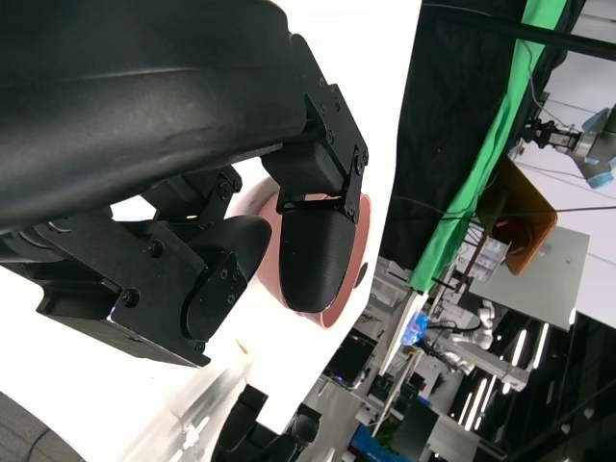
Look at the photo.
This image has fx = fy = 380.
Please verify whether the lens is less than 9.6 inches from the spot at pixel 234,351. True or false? false
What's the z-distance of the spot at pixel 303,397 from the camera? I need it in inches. around 30.4 inches
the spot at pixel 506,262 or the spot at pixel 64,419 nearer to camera the spot at pixel 64,419
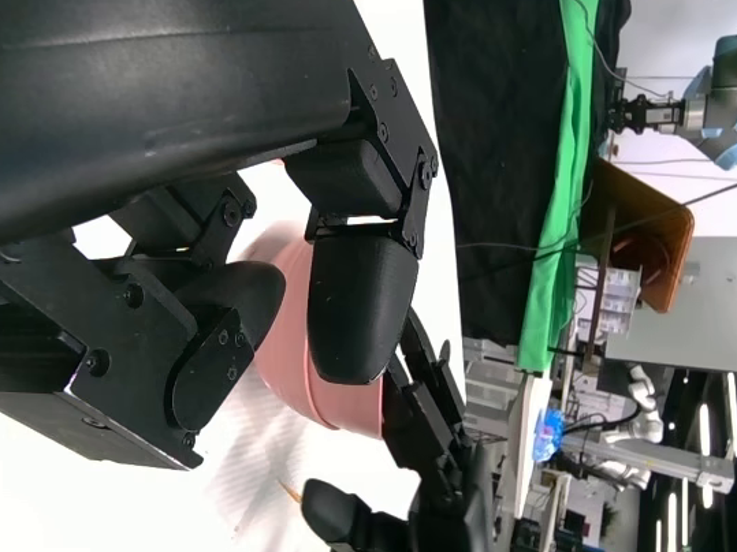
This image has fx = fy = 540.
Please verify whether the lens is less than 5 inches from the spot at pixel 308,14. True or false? true
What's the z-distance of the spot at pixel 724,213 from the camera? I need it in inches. around 79.7 inches
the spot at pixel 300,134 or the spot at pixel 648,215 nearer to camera the spot at pixel 300,134
